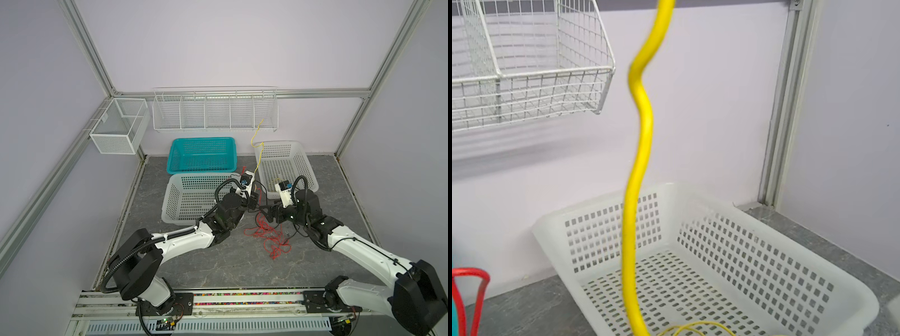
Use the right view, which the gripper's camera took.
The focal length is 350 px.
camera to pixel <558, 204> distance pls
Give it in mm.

534 millimeters

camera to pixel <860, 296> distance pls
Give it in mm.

367 millimeters

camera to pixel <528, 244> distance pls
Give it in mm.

520 millimeters

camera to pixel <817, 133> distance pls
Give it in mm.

705 millimeters

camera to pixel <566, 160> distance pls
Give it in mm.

522 millimeters

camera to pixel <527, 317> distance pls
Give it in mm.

434 millimeters

